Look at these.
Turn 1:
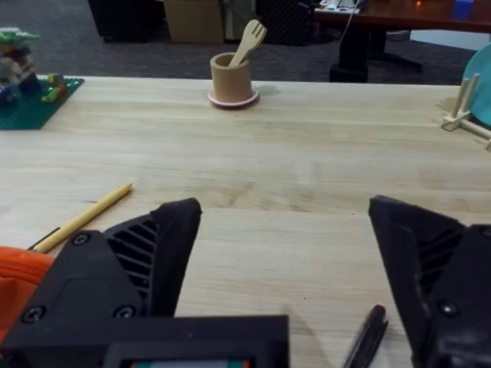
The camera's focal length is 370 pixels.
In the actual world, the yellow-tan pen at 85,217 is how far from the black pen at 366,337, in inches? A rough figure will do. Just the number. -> 12
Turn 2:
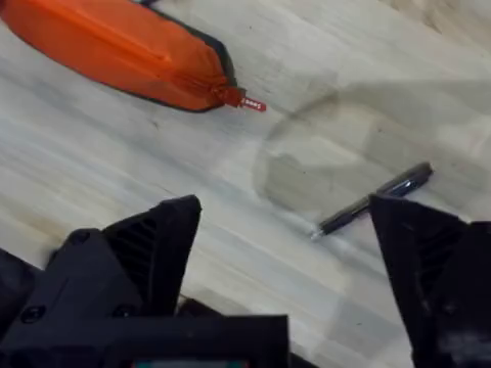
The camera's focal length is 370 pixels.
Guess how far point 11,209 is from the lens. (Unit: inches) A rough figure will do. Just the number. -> 19
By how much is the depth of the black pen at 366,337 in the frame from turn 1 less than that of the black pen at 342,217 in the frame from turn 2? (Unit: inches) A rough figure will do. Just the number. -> 4
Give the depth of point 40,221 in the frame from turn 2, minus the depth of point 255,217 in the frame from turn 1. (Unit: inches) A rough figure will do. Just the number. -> 3
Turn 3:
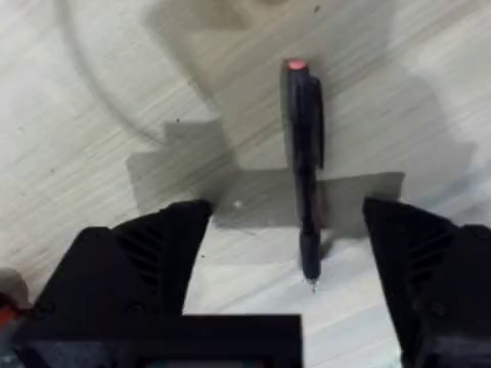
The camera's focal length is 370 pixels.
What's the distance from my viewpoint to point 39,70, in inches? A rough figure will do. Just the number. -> 7
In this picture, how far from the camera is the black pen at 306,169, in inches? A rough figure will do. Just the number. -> 7
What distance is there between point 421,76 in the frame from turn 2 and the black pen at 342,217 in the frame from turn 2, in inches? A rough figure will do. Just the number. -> 6
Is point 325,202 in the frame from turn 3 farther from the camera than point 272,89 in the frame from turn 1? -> No.
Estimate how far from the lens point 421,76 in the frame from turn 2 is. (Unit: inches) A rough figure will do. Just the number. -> 14
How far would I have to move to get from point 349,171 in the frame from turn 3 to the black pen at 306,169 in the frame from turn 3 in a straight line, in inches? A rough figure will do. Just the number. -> 1
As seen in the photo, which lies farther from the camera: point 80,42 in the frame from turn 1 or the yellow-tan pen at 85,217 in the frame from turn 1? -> point 80,42 in the frame from turn 1
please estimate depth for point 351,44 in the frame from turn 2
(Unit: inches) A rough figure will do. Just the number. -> 14
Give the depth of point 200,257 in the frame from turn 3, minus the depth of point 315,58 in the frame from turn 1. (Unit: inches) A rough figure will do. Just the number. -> -105
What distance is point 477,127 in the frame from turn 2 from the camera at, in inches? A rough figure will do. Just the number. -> 13
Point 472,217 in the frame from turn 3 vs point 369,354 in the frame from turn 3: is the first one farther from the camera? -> No.
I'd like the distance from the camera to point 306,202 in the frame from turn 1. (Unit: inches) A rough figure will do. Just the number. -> 16
